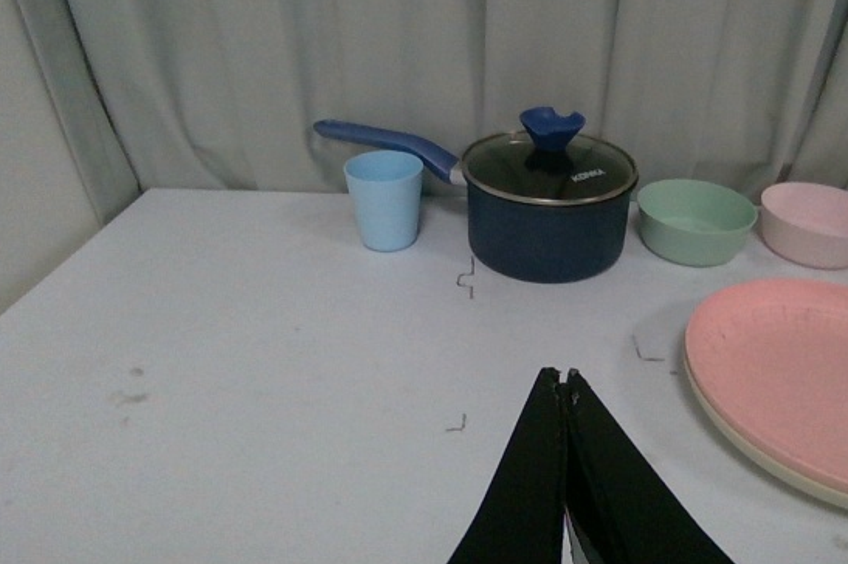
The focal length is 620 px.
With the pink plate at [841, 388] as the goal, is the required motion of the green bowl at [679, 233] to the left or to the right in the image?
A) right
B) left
A)
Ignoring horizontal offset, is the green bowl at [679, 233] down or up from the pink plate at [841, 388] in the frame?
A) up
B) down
A)
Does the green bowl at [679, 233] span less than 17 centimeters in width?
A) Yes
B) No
A)
